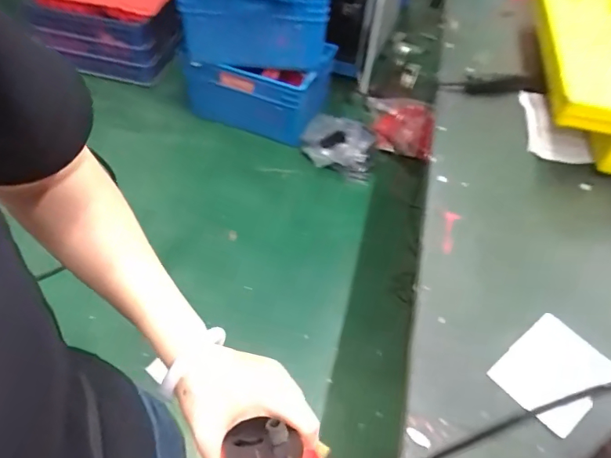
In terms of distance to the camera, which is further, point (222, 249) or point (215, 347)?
point (222, 249)

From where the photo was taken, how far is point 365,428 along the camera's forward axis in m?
1.275

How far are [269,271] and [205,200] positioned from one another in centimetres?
37.6

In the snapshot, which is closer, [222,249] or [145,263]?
[145,263]

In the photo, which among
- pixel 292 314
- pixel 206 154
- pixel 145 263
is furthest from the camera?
pixel 206 154

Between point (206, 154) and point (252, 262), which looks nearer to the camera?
point (252, 262)

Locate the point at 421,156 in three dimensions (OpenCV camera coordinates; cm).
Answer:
(44.3, -27.8, 178.0)

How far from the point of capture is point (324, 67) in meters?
2.005

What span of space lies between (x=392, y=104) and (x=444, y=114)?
0.808 m

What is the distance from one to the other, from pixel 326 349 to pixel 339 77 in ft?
4.090

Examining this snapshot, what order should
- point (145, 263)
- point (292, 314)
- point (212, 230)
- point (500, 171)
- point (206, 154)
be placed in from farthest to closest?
point (206, 154), point (212, 230), point (292, 314), point (500, 171), point (145, 263)

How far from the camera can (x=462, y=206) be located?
2.533ft

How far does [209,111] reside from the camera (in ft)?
6.242

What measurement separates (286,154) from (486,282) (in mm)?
1220

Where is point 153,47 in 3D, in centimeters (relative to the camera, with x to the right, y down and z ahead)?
(-61.7, -73.5, 188.2)

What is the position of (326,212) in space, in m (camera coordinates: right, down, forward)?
(0.076, -0.059, 1.693)

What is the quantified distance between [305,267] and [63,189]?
48.69 inches

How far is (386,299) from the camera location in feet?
4.739

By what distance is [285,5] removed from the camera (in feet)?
4.963

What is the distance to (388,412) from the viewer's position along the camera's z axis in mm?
1256

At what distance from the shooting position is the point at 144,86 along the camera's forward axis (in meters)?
1.961

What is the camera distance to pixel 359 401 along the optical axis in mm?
1293

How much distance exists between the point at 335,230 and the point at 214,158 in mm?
548
